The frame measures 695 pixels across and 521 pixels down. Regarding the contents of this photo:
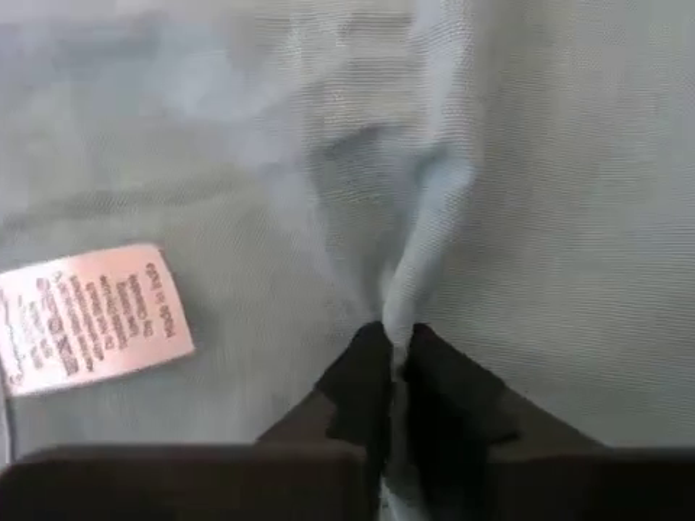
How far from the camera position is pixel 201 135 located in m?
0.113

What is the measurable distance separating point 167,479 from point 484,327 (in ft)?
0.299

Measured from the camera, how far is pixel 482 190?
114mm

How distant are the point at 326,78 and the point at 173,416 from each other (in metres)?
0.087

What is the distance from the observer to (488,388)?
73mm

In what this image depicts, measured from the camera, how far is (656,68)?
0.114 metres

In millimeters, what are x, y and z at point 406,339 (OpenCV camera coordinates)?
(12, 17, 98)

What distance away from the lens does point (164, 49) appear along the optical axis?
0.358 feet

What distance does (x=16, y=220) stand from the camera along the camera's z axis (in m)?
0.107

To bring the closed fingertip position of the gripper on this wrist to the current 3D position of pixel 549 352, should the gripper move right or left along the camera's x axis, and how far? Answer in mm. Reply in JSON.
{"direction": "right", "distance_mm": 38}

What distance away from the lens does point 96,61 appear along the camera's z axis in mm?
109

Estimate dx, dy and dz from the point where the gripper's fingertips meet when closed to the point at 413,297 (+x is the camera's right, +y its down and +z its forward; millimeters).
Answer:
(5, -11, 5)

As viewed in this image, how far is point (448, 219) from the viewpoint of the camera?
0.368 feet

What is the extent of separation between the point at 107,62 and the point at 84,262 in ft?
0.154

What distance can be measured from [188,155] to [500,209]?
0.076m

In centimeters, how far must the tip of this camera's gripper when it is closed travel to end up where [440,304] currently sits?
1.6

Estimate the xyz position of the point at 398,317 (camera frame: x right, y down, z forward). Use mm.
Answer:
(12, 14, 113)

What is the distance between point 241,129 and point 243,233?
0.025 metres

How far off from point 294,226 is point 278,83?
0.111 ft

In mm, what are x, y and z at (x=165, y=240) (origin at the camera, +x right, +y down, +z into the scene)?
(-43, -5, 112)

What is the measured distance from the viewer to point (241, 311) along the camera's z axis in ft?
0.372
